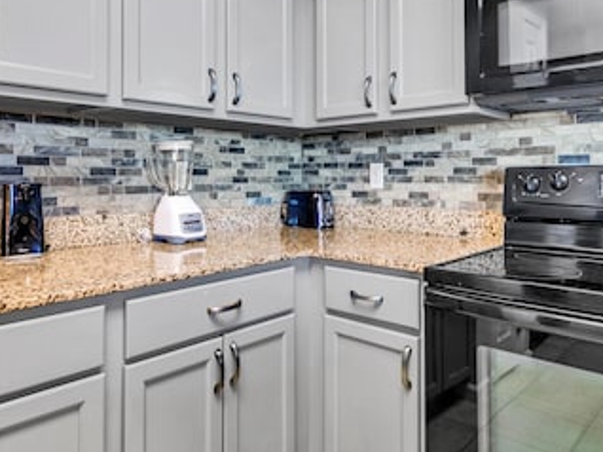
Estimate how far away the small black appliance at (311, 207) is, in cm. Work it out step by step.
Opposite edges: (280, 210), (334, 210)
True span ≈ 25.3 cm
Span in pixels = 334 - 280 = 54 px
Focal length ≈ 520 px
Depth = focal length × true span / span in pixels = 520 × 25.3 / 54 = 243.6 cm
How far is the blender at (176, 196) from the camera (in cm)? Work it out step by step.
Opposite edges: (178, 139), (178, 244)
True span ≈ 39.3 cm
Span in pixels = 244 - 139 = 105 px
Depth = focal length × true span / span in pixels = 520 × 39.3 / 105 = 194.6 cm
